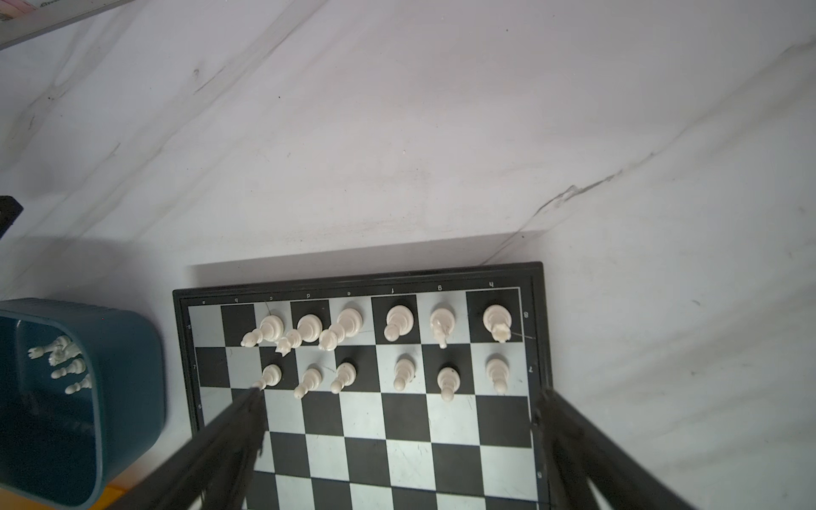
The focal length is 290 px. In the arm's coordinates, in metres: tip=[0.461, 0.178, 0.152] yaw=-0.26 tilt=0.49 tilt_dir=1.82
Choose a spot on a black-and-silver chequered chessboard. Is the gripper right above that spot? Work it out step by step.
Black-and-silver chequered chessboard: at (372, 447)
Spot straight below the gripper: (434, 311)
Offset right in the picture ≈ -0.050 m
Offset up in the picture ≈ -0.108 m
Picture right, in the arm's axes = (cos(yaw), sin(yaw)) = (cos(-0.26), sin(-0.26)) = (0.966, -0.257)
Picture up, in the arm's axes = (-sin(yaw), cos(yaw)) = (0.257, 0.966)
Move = offset right × picture right + offset up × picture up = -0.050 × (0.966, -0.257) + (-0.108) × (0.257, 0.966) = (-0.076, -0.091) m
Goal = tip + move = (0.461, 0.178) + (-0.076, -0.091) = (0.385, 0.087) m
Length of the move = √((-0.076)² + (-0.091)²) = 0.119 m
Lined up (within 0.02 m)? 0.119 ≥ 0.02, so no
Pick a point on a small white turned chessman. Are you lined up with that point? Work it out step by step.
Small white turned chessman: at (347, 326)
Spot straight below the gripper: (434, 311)
Offset right in the picture ≈ -0.064 m
Offset up in the picture ≈ -0.014 m
Picture right, in the arm's axes = (cos(yaw), sin(yaw)) = (cos(-0.26), sin(-0.26)) = (0.966, -0.257)
Picture up, in the arm's axes = (-sin(yaw), cos(yaw)) = (0.257, 0.966)
Move = offset right × picture right + offset up × picture up = -0.064 × (0.966, -0.257) + (-0.014) × (0.257, 0.966) = (-0.065, 0.003) m
Goal = tip + move = (0.461, 0.178) + (-0.065, 0.003) = (0.396, 0.181) m
Length of the move = √((-0.065)² + 0.003²) = 0.065 m
Lined up (within 0.02 m)? 0.065 ≥ 0.02, so no
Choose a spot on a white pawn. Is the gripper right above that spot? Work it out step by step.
White pawn: at (400, 317)
Spot straight below the gripper: (434, 311)
Offset right in the picture ≈ -0.023 m
Offset up in the picture ≈ -0.005 m
Picture right, in the arm's axes = (cos(yaw), sin(yaw)) = (cos(-0.26), sin(-0.26)) = (0.966, -0.257)
Picture up, in the arm's axes = (-sin(yaw), cos(yaw)) = (0.257, 0.966)
Move = offset right × picture right + offset up × picture up = -0.023 × (0.966, -0.257) + (-0.005) × (0.257, 0.966) = (-0.024, 0.001) m
Goal = tip + move = (0.461, 0.178) + (-0.024, 0.001) = (0.437, 0.179) m
Length of the move = √((-0.024)² + 0.001²) = 0.024 m
Lined up (within 0.02 m)? 0.024 ≥ 0.02, so no
